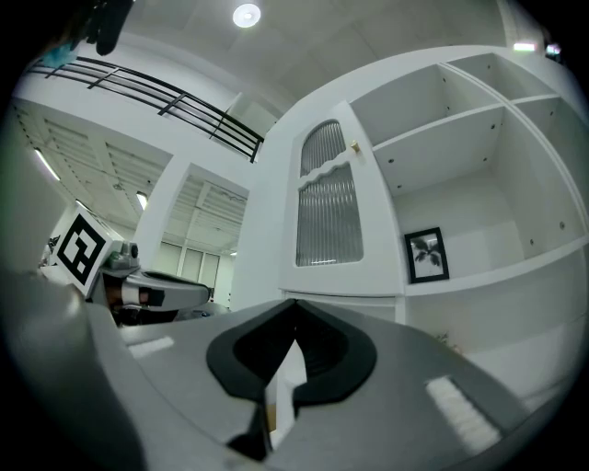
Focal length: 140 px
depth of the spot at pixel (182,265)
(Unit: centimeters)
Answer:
464.5 cm.
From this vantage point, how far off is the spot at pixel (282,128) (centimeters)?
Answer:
164.2 cm.
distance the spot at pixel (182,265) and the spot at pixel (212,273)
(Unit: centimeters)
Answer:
133.6 cm.
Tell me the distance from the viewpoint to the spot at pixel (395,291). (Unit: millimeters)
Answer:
169 mm.
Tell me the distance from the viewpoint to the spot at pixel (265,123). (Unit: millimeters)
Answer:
2900 mm.
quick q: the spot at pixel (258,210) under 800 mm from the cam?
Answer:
No.
